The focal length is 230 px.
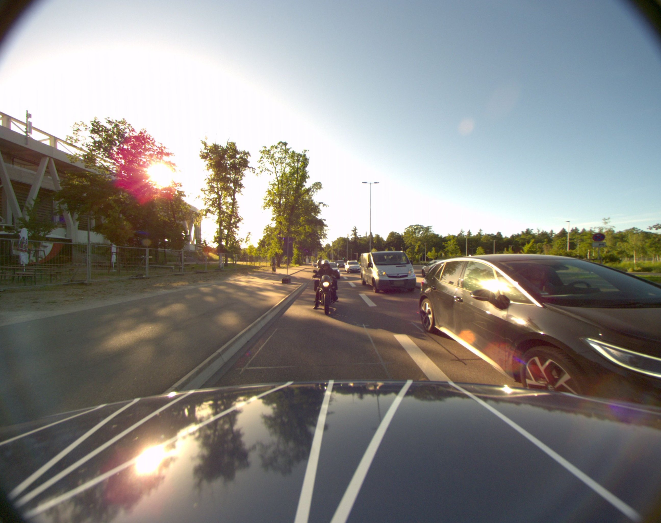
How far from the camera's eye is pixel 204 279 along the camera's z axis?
648 inches

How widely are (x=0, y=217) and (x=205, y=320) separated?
85.3 metres

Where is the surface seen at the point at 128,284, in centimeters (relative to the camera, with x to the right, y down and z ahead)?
(-1138, 111, 1301)

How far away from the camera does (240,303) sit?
838 cm

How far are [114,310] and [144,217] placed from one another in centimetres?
2733

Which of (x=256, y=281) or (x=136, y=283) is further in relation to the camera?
(x=256, y=281)

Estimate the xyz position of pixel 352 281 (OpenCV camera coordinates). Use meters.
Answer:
(1.64, 1.32, 18.03)

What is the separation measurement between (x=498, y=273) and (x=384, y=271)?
734 centimetres

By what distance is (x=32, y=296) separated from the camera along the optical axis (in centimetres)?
866

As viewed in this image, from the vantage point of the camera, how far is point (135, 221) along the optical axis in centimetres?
2880

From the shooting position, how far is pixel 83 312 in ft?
21.7

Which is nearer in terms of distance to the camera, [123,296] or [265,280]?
[123,296]

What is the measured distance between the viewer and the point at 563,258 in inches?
1013

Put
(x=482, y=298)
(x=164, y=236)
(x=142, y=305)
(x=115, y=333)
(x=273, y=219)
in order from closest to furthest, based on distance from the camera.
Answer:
(x=482, y=298) < (x=115, y=333) < (x=142, y=305) < (x=164, y=236) < (x=273, y=219)

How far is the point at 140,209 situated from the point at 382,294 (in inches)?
1435

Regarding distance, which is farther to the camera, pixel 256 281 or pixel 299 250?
pixel 299 250

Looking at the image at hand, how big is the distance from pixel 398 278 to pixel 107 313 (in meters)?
9.97

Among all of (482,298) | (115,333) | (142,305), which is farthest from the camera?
(142,305)

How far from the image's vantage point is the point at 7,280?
42.8 ft

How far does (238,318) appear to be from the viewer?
6.24 meters

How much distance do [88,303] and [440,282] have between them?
35.4ft

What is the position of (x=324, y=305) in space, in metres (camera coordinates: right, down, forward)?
(-0.21, 1.15, 6.53)

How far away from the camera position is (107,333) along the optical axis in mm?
4871
